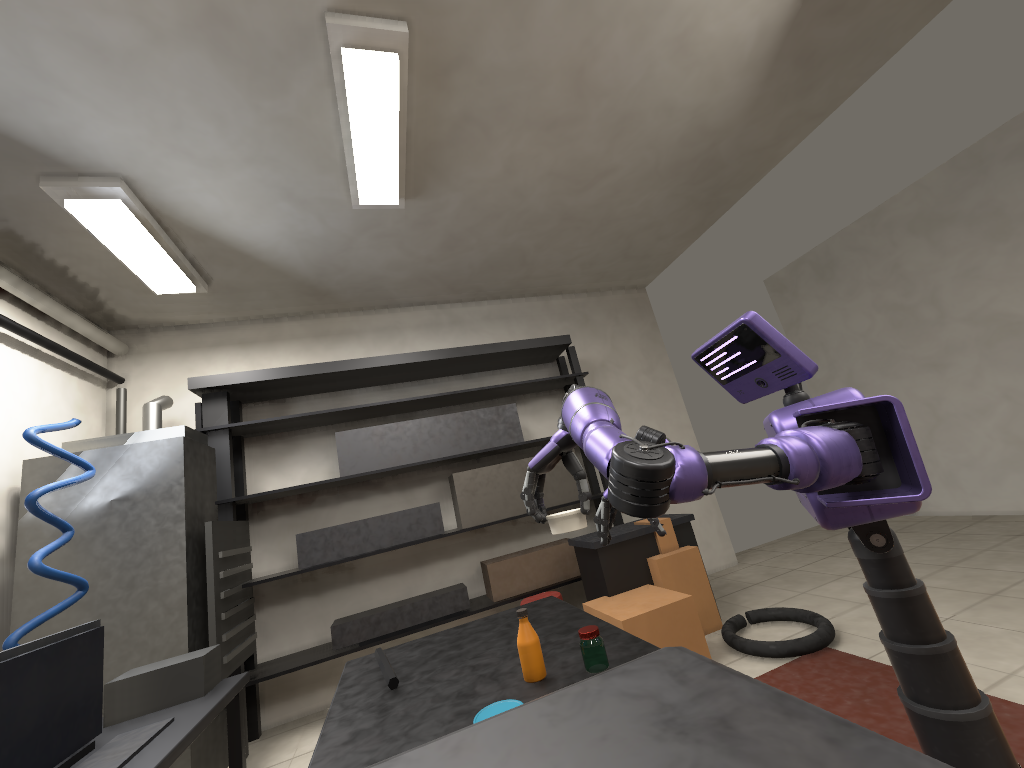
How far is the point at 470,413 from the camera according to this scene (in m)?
4.036

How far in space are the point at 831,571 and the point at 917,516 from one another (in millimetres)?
2227

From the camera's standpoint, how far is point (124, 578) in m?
2.557

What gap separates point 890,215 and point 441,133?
5361 millimetres

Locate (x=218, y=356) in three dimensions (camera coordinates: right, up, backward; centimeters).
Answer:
(-281.8, 26.4, -398.3)

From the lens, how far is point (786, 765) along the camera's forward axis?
0.990ft

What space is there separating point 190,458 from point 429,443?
176.3 centimetres

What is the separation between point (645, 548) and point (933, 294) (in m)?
4.424

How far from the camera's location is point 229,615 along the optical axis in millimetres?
2814

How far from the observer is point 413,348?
4.506 meters

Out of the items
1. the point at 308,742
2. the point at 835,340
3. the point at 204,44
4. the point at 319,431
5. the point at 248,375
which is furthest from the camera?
the point at 835,340

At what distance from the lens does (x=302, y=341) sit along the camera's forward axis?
4.227 metres

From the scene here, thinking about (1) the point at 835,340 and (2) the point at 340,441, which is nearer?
(2) the point at 340,441

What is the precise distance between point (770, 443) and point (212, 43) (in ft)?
8.925

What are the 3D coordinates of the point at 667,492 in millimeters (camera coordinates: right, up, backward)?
(283, -198, -756)

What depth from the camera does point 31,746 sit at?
4.749 ft

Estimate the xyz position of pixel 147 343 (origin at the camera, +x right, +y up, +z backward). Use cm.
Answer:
(-339.2, 37.7, -386.1)

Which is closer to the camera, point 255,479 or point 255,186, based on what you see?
point 255,186

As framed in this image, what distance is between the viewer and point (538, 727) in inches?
16.60

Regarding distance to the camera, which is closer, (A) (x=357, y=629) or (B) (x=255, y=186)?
(B) (x=255, y=186)

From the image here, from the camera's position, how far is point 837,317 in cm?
553.6

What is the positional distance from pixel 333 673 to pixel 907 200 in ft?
24.752

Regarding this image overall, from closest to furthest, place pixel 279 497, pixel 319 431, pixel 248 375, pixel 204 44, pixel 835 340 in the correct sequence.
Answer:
pixel 204 44, pixel 248 375, pixel 279 497, pixel 319 431, pixel 835 340
